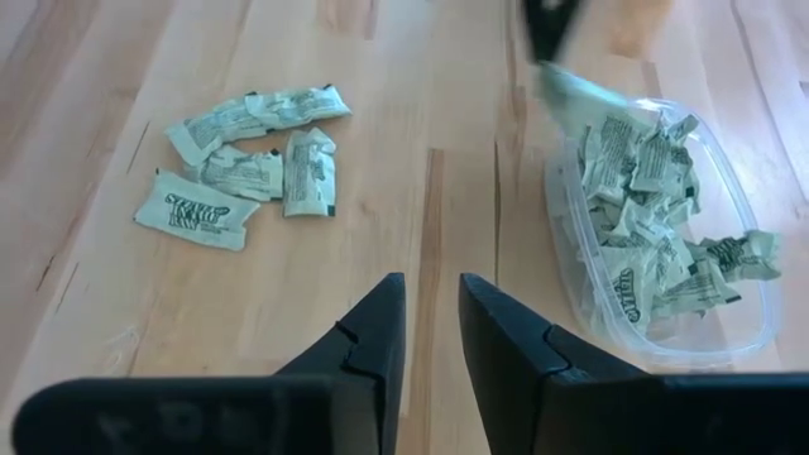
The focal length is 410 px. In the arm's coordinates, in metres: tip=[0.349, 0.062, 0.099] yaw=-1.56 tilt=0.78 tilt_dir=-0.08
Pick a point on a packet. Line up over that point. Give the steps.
Packet: at (186, 209)
Where the gripper would land: (403, 349)
Error right in the image ≈ -0.114 m
Error up in the image ≈ 0.065 m
Image right, in the arm's axes = (cos(yaw), sin(yaw)) = (cos(-1.56), sin(-1.56)) = (0.011, -1.000)
Image up, in the arm's axes = (-sin(yaw), cos(yaw)) = (1.000, 0.011)
Move = error right × image right + error up × image up = -0.114 × (0.011, -1.000) + 0.065 × (1.000, 0.011) = (0.064, 0.115) m
Goal = tip + move = (0.349, 0.062) + (0.064, 0.115) = (0.413, 0.177) m
Length of the move = √(0.064² + 0.115²) = 0.132 m
Lined up before moving (within 0.02 m)? 0.132 ≥ 0.02, so no
